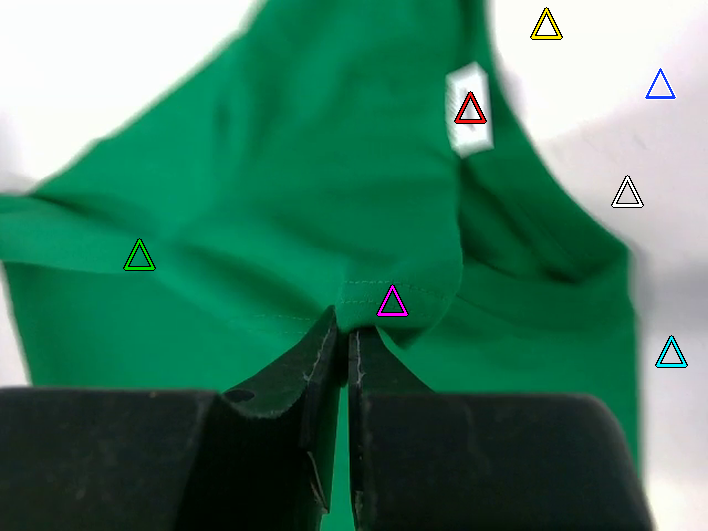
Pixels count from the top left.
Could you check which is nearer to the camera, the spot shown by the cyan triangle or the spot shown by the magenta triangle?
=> The spot shown by the magenta triangle is nearer.
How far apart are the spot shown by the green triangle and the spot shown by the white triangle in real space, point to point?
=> It's about 30.8 cm.
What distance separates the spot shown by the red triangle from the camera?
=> I'd say 17.7 cm.
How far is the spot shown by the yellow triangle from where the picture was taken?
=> The depth is 17.1 cm.
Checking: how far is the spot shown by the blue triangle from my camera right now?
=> 15.4 cm from the camera.
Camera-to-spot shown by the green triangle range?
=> Estimated at 31.8 cm.
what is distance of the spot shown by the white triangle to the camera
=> Approximately 16.4 cm.
